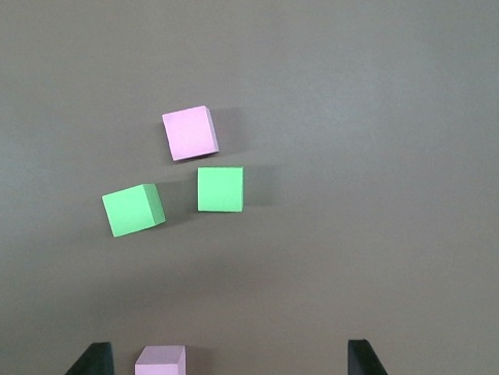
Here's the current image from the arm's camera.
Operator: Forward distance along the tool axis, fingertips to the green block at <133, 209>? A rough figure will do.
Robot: 0.38 m forward.
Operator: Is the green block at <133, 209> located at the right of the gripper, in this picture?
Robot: No
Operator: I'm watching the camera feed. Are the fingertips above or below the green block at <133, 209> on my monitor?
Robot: Below.
